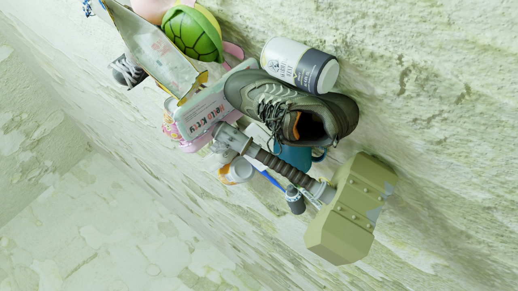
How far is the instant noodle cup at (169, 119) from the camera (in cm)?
110.5
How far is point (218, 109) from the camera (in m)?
0.682
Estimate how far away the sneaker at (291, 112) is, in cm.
60.4
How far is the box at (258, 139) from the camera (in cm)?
93.1
